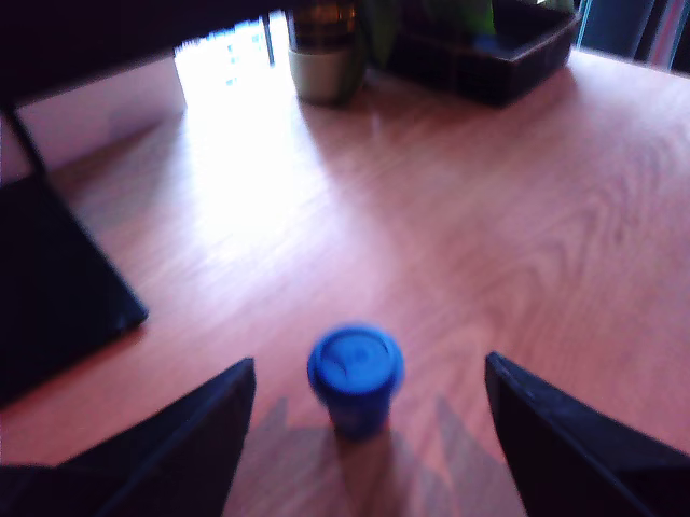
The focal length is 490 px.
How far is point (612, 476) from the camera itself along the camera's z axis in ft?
0.251

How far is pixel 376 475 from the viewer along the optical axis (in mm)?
191

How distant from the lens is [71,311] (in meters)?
0.249

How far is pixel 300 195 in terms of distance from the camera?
1.059 ft

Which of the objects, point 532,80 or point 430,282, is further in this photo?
point 532,80

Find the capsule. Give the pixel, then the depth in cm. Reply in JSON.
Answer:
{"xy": [357, 378], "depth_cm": 17.5}

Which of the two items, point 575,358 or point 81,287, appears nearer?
point 575,358

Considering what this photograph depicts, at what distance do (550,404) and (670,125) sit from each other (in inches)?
13.89

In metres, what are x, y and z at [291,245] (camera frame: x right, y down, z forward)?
(-0.031, -0.008, 0.289)

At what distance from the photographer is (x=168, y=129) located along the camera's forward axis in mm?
394

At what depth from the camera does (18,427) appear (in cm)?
21.3

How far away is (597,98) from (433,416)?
12.53 inches

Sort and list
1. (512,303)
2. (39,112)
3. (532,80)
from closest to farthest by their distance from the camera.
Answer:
(512,303), (39,112), (532,80)

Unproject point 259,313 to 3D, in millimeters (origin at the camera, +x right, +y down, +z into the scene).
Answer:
(-43, 29, 252)

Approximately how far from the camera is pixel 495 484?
0.187 metres

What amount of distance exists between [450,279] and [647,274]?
0.102 metres

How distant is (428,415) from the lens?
208 millimetres

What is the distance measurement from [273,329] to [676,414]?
0.591 feet
